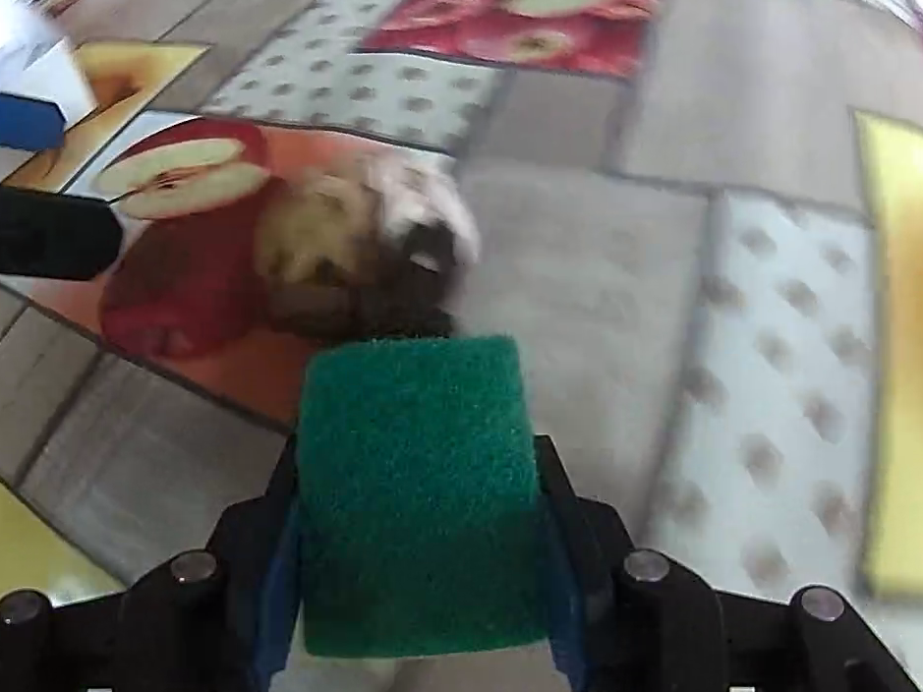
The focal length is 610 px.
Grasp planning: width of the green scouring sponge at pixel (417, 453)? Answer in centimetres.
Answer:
3.9 centimetres wide.
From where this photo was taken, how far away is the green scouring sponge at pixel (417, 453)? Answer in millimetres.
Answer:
Depth: 99 millimetres.
